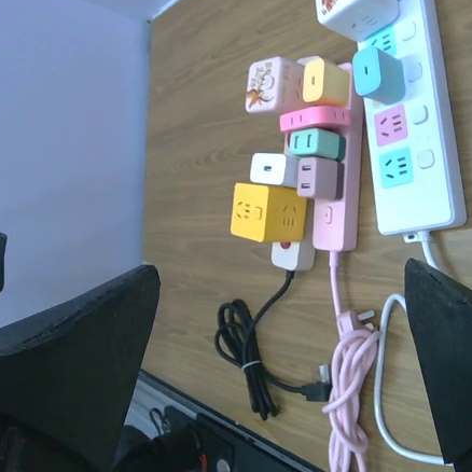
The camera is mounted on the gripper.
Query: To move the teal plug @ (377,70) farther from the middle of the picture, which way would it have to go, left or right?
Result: right
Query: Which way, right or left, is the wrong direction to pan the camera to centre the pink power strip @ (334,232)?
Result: left
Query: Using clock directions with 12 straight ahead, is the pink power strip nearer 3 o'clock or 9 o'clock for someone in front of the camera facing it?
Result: 9 o'clock
